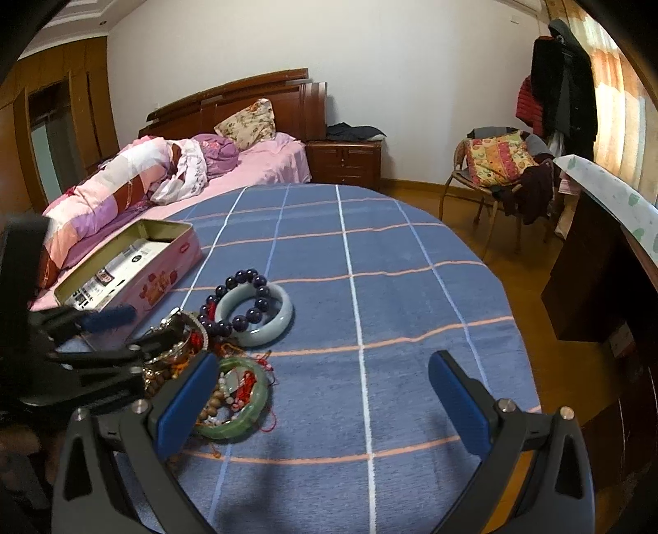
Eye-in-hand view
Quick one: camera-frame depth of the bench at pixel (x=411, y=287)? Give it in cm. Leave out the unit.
23.4
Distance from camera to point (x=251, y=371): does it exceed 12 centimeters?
Yes.
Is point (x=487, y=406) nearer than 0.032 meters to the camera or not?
No.
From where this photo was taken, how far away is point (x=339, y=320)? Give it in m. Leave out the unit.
0.214
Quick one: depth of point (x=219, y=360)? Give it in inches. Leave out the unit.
7.2
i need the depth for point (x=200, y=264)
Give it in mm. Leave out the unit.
299
